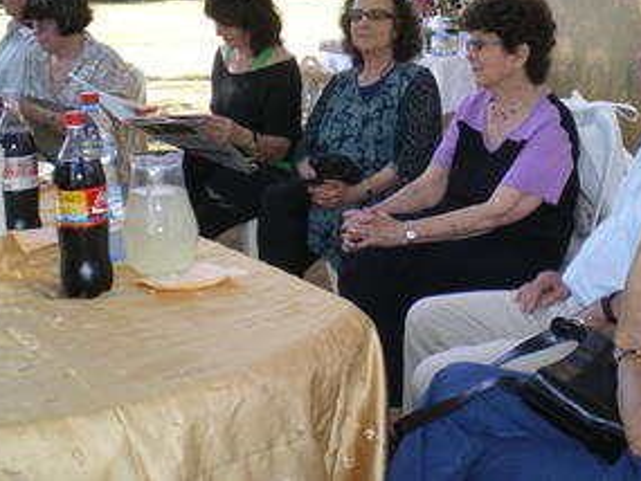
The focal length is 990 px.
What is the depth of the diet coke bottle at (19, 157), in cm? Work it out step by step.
Opposite edges: (11, 100), (21, 230)
Actual size ≈ 28.1 cm
Apparent size = √((21 - 11)² + (230 - 100)²) = 130 px
Distance = focal length × actual size / apparent size = 990 × 28.1 / 130 = 214.0 cm
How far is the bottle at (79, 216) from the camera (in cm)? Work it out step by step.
Opposite edges: (77, 111), (87, 298)
Actual size ≈ 33.6 cm
Apparent size = √((87 - 77)² + (298 - 111)²) = 187 px
Distance = focal length × actual size / apparent size = 990 × 33.6 / 187 = 177.9 cm
